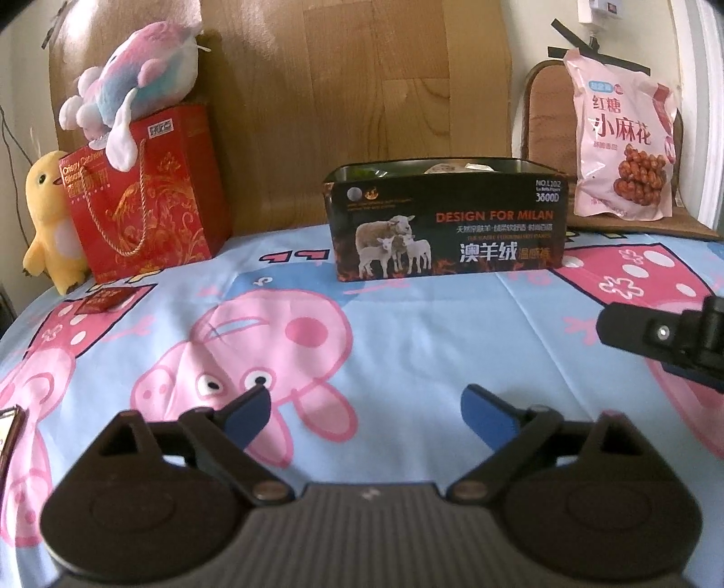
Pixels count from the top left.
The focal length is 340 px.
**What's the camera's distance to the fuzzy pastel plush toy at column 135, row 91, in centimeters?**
The distance from the camera to the fuzzy pastel plush toy at column 135, row 91 is 23.2 centimeters.

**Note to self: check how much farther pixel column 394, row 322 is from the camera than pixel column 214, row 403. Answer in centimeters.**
Relative to pixel column 214, row 403, pixel column 394, row 322 is further back by 5.6 centimeters.

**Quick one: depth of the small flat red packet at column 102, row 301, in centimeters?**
Seen from the camera, the small flat red packet at column 102, row 301 lies at a depth of 29.4 centimeters.

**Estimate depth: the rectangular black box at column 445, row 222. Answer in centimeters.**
The rectangular black box at column 445, row 222 sits 24.9 centimeters from the camera.

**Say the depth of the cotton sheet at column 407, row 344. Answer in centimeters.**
The cotton sheet at column 407, row 344 appears at a camera distance of 20.4 centimeters.

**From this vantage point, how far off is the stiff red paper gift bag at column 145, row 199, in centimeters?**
The stiff red paper gift bag at column 145, row 199 appears at a camera distance of 32.0 centimeters.

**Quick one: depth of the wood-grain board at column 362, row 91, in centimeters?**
The depth of the wood-grain board at column 362, row 91 is 36.8 centimeters.

